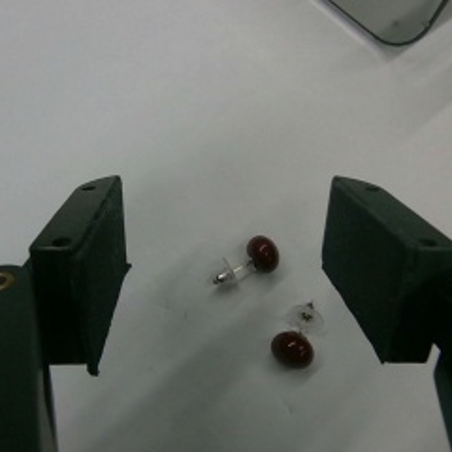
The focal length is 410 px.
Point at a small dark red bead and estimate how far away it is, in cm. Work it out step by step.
Position in the image: (290, 345)
Opposite edges: (272, 350), (313, 350)
Span in the image = 313 - 272 = 41 px
Real span: about 1.1 cm
Depth = focal length * real span / span in the image = 410 * 1.1 / 41 = 11.0 cm
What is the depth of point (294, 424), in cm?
11.1
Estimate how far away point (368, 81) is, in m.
0.155
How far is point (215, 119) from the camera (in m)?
0.149
